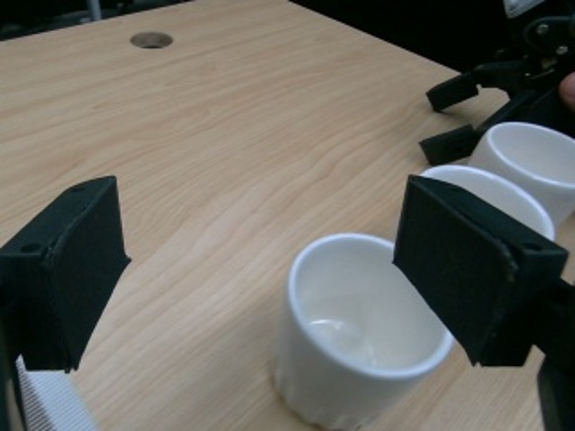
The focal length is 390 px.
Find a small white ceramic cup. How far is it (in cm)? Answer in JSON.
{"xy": [365, 340], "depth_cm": 20.5}
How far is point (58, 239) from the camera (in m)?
0.074
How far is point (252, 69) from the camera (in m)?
0.425
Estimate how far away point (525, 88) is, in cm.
29.3
